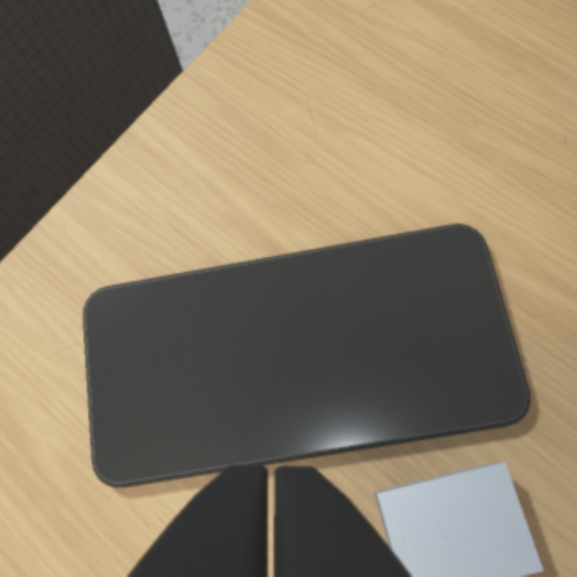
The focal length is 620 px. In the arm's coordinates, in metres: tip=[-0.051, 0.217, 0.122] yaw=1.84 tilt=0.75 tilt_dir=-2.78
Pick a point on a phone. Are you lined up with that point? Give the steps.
Phone: at (299, 357)
Where the gripper would land, going straight down: (300, 481)
Gap right in the image ≈ 0.000 m
Gap up in the image ≈ 0.042 m
Image right, in the arm's axes = (cos(yaw), sin(yaw)) = (cos(1.84), sin(1.84)) = (-0.266, 0.964)
Image up, in the arm's axes = (-sin(yaw), cos(yaw)) = (-0.964, -0.266)
Move = gap right · image right + gap up · image up = 0.000 · (-0.266, 0.964) + 0.042 · (-0.964, -0.266) = (-0.040, -0.011) m
Goal = tip + move = (-0.051, 0.217) + (-0.040, -0.011) = (-0.091, 0.206) m
Length of the move = √((-0.040)² + (-0.011)²) = 0.041 m
Lined up (within 0.02 m)? 0.041 ≥ 0.02, so no
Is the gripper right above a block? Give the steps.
Block: at (460, 524)
Where the gripper would land, going straight down: (300, 481)
Gap right in the image ≈ 0.051 m
Gap up in the image ≈ -0.011 m
Image right, in the arm's axes = (cos(yaw), sin(yaw)) = (cos(1.84), sin(1.84)) = (-0.266, 0.964)
Image up, in the arm's axes = (-sin(yaw), cos(yaw)) = (-0.964, -0.266)
Move = gap right · image right + gap up · image up = 0.051 · (-0.266, 0.964) + (-0.011) · (-0.964, -0.266) = (-0.003, 0.052) m
Goal = tip + move = (-0.051, 0.217) + (-0.003, 0.052) = (-0.054, 0.269) m
Length of the move = √((-0.003)² + 0.052²) = 0.052 m
Lined up (within 0.02 m)? 0.052 ≥ 0.02, so no
